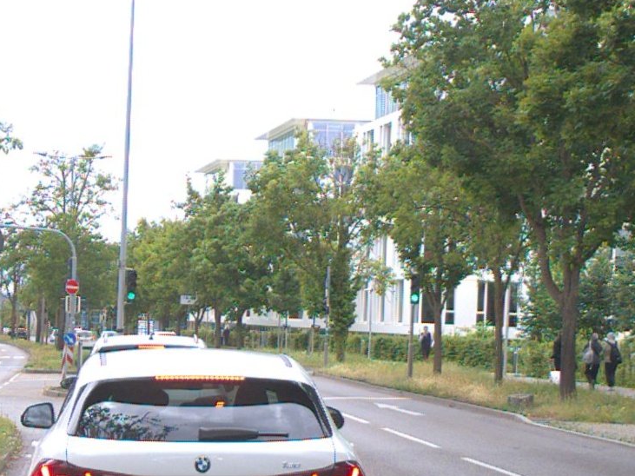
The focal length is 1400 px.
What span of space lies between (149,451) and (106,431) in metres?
0.26

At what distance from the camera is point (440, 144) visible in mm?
33083

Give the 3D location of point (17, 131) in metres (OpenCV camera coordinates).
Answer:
(-3.48, -1.18, 16.16)

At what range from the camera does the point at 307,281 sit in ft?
243

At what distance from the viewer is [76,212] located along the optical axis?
6579 centimetres

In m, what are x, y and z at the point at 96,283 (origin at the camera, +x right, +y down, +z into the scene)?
(-10.21, 1.99, 64.40)

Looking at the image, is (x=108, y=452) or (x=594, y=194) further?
(x=594, y=194)

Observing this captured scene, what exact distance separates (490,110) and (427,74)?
2495 millimetres

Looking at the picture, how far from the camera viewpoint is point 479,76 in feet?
101

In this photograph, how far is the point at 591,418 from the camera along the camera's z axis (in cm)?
2785

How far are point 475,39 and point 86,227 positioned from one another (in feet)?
121

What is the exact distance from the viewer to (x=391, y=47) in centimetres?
3437

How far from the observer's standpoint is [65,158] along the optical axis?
78.6 meters

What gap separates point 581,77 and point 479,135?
14.1m

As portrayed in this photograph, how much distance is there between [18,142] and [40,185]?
63281 mm

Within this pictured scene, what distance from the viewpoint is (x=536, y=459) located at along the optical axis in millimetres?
19201

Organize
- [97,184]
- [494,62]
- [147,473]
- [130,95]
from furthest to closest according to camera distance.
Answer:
1. [97,184]
2. [130,95]
3. [494,62]
4. [147,473]

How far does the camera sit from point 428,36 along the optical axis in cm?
3257

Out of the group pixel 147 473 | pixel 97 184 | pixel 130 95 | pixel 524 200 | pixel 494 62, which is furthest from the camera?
pixel 97 184

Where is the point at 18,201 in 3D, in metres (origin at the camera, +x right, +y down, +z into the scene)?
(-16.66, -2.01, 77.36)

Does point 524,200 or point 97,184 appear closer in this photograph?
point 524,200

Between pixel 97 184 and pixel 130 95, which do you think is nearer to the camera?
pixel 130 95

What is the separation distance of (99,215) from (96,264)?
15.1 meters
